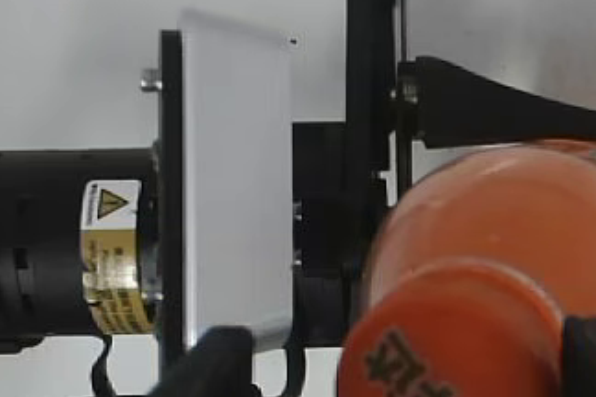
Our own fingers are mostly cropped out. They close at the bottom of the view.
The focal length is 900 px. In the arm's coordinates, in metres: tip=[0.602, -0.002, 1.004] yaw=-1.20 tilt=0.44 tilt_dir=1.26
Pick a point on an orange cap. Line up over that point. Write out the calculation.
Orange cap: pixel (451, 362)
Going straight down, the gripper lands at: (407, 391)
Error right in the image ≈ 0.008 m
Error up in the image ≈ 0.006 m
Image right, in the arm's axes = (cos(yaw), sin(yaw)) = (cos(-1.20), sin(-1.20)) = (0.362, -0.932)
Image up, in the arm's axes = (-sin(yaw), cos(yaw)) = (0.932, 0.362)
Move = error right × image right + error up × image up = 0.008 × (0.362, -0.932) + 0.006 × (0.932, 0.362) = (0.008, -0.005) m
New position = tip + move = (0.602, -0.002) + (0.008, -0.005) = (0.610, -0.007) m
Distance to move = √(0.008² + (-0.005)²) = 0.009 m
Lined up before moving (within 0.02 m)? 0.009 < 0.02, so yes
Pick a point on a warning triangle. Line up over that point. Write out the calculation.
Warning triangle: pixel (111, 201)
Going straight down, the gripper lands at: (407, 391)
Error right in the image ≈ -0.116 m
Error up in the image ≈ 0.006 m
Image right, in the arm's axes = (cos(yaw), sin(yaw)) = (cos(-1.20), sin(-1.20)) = (0.362, -0.932)
Image up, in the arm's axes = (-sin(yaw), cos(yaw)) = (0.932, 0.362)
Move = error right × image right + error up × image up = -0.116 × (0.362, -0.932) + 0.006 × (0.932, 0.362) = (-0.036, 0.110) m
New position = tip + move = (0.602, -0.002) + (-0.036, 0.110) = (0.566, 0.108) m
Distance to move = √((-0.036)² + 0.110²) = 0.116 m
Lined up before moving (within 0.02 m)? 0.116 ≥ 0.02, so no
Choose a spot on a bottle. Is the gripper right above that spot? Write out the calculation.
Bottle: pixel (519, 238)
Going straight down, the gripper lands at: (407, 391)
Error right in the image ≈ 0.008 m
Error up in the image ≈ 0.015 m
Image right, in the arm's axes = (cos(yaw), sin(yaw)) = (cos(-1.20), sin(-1.20)) = (0.362, -0.932)
Image up, in the arm's axes = (-sin(yaw), cos(yaw)) = (0.932, 0.362)
Move = error right × image right + error up × image up = 0.008 × (0.362, -0.932) + 0.015 × (0.932, 0.362) = (0.017, -0.002) m
New position = tip + move = (0.602, -0.002) + (0.017, -0.002) = (0.619, -0.004) m
Distance to move = √(0.017² + (-0.002)²) = 0.017 m
Lined up (within 0.02 m)? 0.017 < 0.02, so yes
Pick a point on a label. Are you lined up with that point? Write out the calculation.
Label: pixel (111, 289)
Going straight down, the gripper lands at: (407, 391)
Error right in the image ≈ -0.115 m
Error up in the image ≈ -0.017 m (measured parallel to the ground, though from here the point appears above the landing spot)
Image right, in the arm's axes = (cos(yaw), sin(yaw)) = (cos(-1.20), sin(-1.20)) = (0.362, -0.932)
Image up, in the arm's axes = (-sin(yaw), cos(yaw)) = (0.932, 0.362)
Move = error right × image right + error up × image up = -0.115 × (0.362, -0.932) + (-0.017) × (0.932, 0.362) = (-0.057, 0.101) m
New position = tip + move = (0.602, -0.002) + (-0.057, 0.101) = (0.545, 0.099) m
Distance to move = √((-0.057)² + 0.101²) = 0.116 m
Lined up (within 0.02 m)? 0.116 ≥ 0.02, so no
